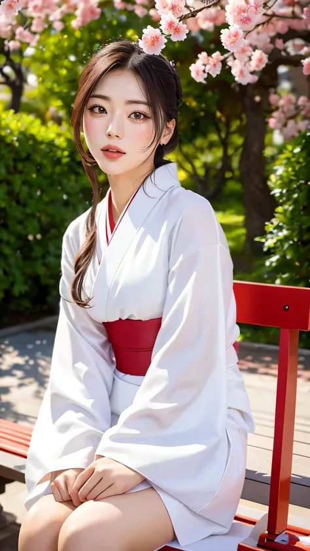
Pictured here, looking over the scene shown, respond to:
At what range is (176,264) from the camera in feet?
6.23

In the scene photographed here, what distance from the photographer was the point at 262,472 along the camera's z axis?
2.93 m

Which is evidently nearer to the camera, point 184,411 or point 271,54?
point 184,411

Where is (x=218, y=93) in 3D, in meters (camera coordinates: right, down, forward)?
(0.72, -2.06, 7.75)

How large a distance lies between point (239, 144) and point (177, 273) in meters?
8.35

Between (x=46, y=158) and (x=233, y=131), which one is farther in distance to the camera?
(x=233, y=131)

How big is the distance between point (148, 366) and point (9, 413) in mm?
2242

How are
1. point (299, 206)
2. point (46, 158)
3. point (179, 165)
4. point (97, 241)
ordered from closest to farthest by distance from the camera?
1. point (97, 241)
2. point (299, 206)
3. point (46, 158)
4. point (179, 165)

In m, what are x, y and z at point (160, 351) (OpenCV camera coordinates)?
(0.02, 0.21, 1.88)

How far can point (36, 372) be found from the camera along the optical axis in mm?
4922

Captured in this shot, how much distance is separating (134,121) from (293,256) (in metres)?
3.61

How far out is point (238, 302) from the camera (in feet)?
7.34

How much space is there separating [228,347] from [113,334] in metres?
0.35

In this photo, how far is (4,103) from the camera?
1330cm

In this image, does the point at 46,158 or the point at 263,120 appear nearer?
the point at 46,158

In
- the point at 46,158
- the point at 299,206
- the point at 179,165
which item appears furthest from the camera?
the point at 179,165

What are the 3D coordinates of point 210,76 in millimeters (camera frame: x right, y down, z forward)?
(614, -2214, 7570)

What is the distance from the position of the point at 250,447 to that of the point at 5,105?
1147 centimetres

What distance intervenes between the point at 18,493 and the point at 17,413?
95 cm

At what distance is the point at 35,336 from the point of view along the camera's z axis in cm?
595

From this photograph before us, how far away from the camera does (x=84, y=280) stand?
6.97 ft

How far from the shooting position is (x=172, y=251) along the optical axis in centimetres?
193

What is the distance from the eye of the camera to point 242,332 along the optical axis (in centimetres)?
628
